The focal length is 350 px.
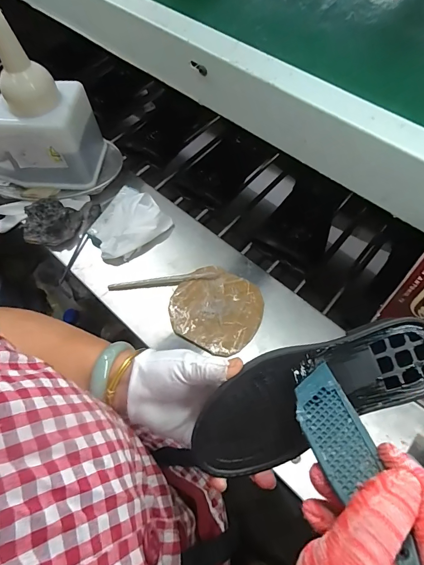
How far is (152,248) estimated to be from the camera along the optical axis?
2.273 feet

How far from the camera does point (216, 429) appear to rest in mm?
279

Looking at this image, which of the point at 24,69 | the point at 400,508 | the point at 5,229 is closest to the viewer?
the point at 400,508

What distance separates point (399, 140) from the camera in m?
0.328

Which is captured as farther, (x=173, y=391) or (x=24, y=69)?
(x=24, y=69)

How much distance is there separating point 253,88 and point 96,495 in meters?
0.413

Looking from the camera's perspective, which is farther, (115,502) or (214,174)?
(214,174)

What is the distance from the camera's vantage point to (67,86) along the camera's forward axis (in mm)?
634

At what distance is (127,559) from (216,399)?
4.33 inches

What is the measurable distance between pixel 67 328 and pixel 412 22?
0.566 meters

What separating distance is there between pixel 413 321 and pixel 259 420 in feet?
0.455

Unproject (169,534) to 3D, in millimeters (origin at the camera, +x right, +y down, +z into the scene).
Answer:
(-36, 203, 306)

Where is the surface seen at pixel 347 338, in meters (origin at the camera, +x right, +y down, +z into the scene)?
(0.102, 0.040, 0.270)

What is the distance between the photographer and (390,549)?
0.556 ft

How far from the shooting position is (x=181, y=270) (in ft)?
2.221

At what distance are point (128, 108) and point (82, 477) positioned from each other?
85.5cm

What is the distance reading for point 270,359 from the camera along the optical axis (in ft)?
0.907

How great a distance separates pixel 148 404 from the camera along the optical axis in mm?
315

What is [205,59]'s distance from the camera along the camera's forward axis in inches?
15.86

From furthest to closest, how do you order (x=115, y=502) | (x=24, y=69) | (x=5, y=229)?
(x=5, y=229), (x=24, y=69), (x=115, y=502)

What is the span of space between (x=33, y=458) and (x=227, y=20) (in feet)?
1.729

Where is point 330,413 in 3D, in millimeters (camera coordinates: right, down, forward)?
(78, 84, 241)

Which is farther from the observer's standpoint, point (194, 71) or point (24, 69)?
point (24, 69)
